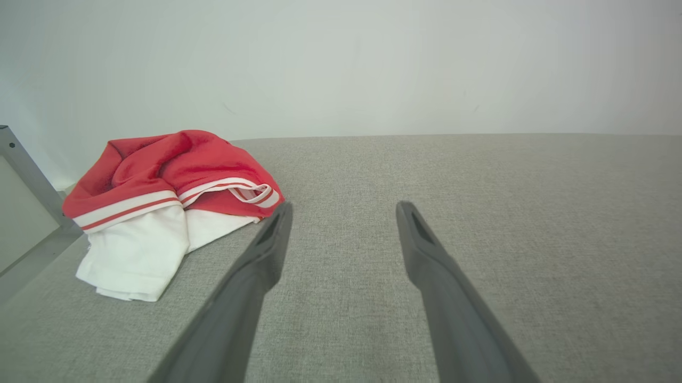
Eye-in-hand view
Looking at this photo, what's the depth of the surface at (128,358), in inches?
6.8 in

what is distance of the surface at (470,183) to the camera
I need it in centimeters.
29.4 cm

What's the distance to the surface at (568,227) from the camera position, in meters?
0.232 m

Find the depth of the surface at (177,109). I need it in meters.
0.613 m

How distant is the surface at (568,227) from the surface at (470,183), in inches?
3.9 in

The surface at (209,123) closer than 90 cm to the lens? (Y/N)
Y

